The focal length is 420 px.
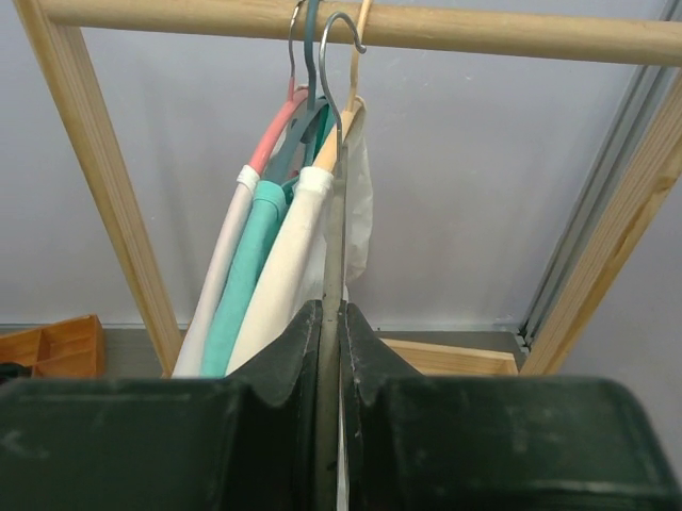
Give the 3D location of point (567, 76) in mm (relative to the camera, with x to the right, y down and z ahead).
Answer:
(316, -251, 564)

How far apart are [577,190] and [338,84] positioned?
1.387 feet

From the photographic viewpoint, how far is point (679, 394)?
0.517 metres

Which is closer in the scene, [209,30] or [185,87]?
[209,30]

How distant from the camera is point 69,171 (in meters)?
0.628

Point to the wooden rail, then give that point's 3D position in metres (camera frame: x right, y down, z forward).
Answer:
(480,28), at (0.103, -0.165, 0.295)

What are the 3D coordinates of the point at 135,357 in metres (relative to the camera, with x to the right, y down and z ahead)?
(-0.356, 0.173, 0.743)

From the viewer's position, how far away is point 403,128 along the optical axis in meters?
0.604

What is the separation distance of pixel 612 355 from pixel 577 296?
0.860 feet

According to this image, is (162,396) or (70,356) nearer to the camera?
(162,396)

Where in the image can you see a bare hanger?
(338, 181)

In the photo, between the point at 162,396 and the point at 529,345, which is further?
the point at 529,345

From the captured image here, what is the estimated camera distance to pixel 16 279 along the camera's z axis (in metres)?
0.750

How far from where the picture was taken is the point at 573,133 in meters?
0.615

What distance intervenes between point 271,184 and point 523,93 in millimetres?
471

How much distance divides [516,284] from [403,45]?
606mm

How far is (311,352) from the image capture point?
0.321 feet

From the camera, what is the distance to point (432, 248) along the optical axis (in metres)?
0.738

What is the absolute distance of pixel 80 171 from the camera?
2.059ft
